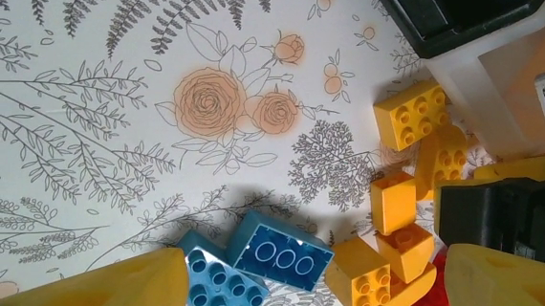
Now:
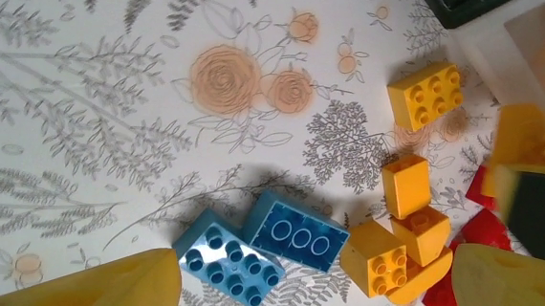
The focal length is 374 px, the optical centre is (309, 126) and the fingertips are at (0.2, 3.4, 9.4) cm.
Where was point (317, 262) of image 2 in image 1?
[302, 281]
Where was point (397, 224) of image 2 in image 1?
[382, 240]
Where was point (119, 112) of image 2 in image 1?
[101, 136]
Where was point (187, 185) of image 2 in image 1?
[171, 208]
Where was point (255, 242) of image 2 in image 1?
[239, 264]
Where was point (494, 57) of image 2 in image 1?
[468, 88]
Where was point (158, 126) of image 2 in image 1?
[140, 150]
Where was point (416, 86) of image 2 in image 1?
[402, 107]
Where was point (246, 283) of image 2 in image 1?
[229, 304]
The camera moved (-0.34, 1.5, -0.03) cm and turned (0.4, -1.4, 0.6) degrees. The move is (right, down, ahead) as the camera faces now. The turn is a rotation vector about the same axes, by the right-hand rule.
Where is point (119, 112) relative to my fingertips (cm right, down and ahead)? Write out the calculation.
Same point in image 1: (101, 136)
Lens distortion: small
Without the rotation = (101, 136) rotated by (-0.4, 1.4, -0.6) degrees = (113, 141)
Parallax in y = 141 - 112 = 29 px
Pixels from centre = 141 - 126 = 15 px
Depth = (focal length * move down - pixels from centre * move ahead) / parallax = (374 * 1.5 - 15 * (-0.03)) / 29 = (561 - (-0.45)) / 29 = 561.45 / 29 = 19.4 cm
Right of the camera = (x - centre x) * depth / focal length = (119 - 309) * 19.4 / 374 = -9.9 cm
Down from the camera = (y - centre y) * depth / focal length = (112 - 126) * 19.4 / 374 = -0.7 cm
Offset = (right, down, depth) - fingertips = (-9.9, -0.7, 19.4) - (0.2, 3.4, 9.4) = (-10.1, -4.1, 10.0) cm
Would the fingertips close on that exact spot? no
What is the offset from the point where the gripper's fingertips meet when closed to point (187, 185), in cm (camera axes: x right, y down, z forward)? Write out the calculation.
Same point in image 1: (171, 208)
Lens distortion: small
Without the rotation = (171, 208) rotated by (-0.4, 1.4, -0.6) degrees = (182, 211)
Parallax in y = 211 - 185 = 26 px
Pixels from centre = 211 - 126 = 85 px
Depth = (focal length * move down - pixels from centre * move ahead) / parallax = (374 * 1.5 - 85 * (-0.03)) / 26 = (561 - (-2.55)) / 26 = 563.55 / 26 = 21.7 cm
Right of the camera = (x - centre x) * depth / focal length = (187 - 309) * 21.7 / 374 = -7.1 cm
Down from the camera = (y - centre y) * depth / focal length = (185 - 126) * 21.7 / 374 = 3.4 cm
Offset = (right, down, depth) - fingertips = (-7.1, 3.4, 21.7) - (0.2, 3.4, 9.4) = (-7.3, 0.0, 12.3) cm
Would the fingertips close on that exact spot? no
